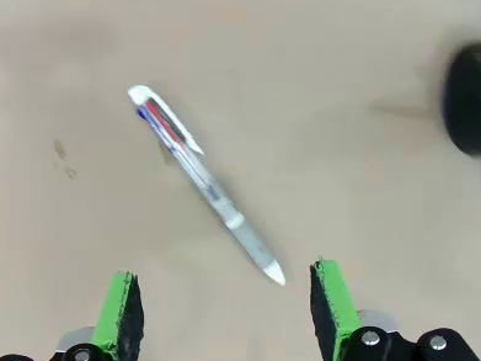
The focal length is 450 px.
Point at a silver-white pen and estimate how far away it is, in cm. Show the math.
Pixel: (207, 186)
Opposite edges: (134, 85), (285, 279)
Span in the image = sqrt((285 - 134)**2 + (279 - 85)**2) = 246 px
True span ~ 14.4 cm
Depth = focal length * true span / span in the image = 450 * 14.4 / 246 = 26.3 cm
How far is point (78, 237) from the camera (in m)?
0.245
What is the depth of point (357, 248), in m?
0.276
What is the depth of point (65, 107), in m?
0.231
